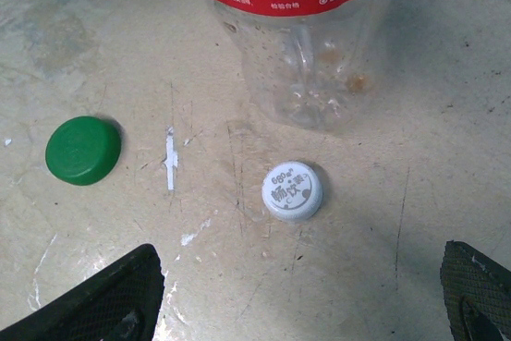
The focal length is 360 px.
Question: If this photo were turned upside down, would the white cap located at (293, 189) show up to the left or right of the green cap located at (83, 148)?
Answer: left

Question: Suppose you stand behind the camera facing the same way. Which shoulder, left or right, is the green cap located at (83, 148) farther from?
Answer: right

